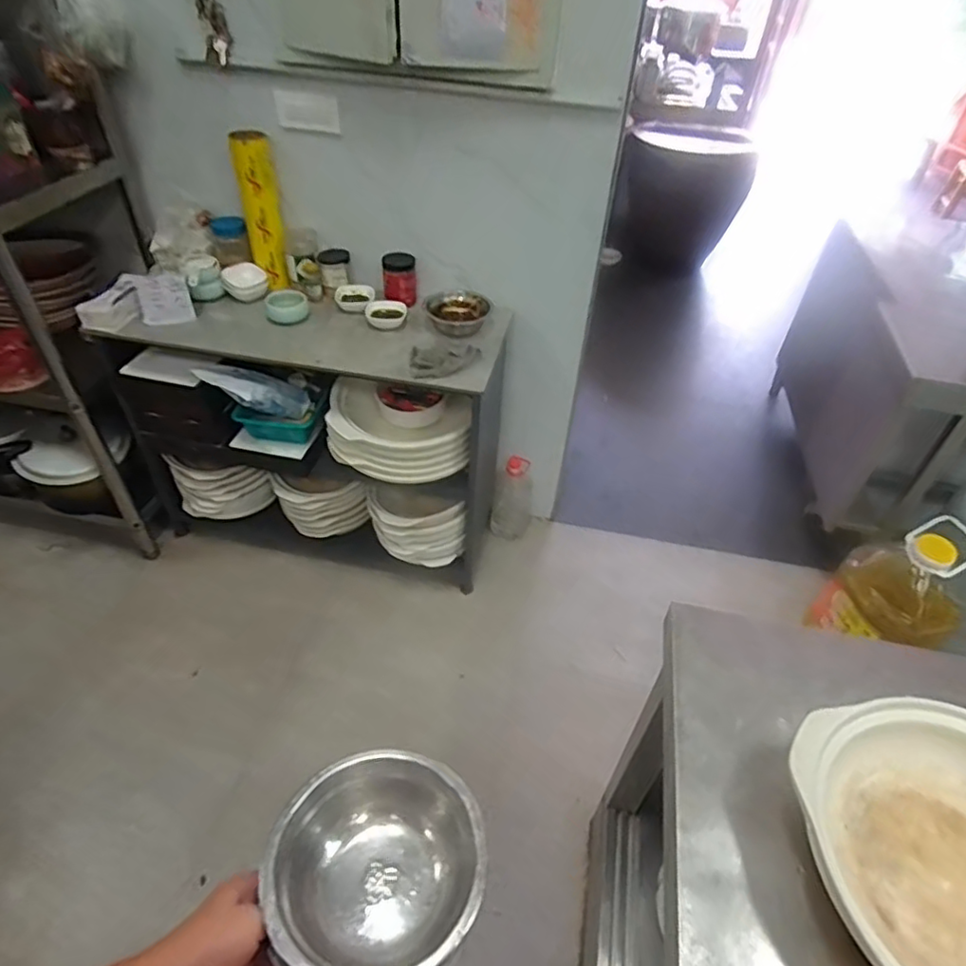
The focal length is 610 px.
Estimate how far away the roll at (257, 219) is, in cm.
153.2
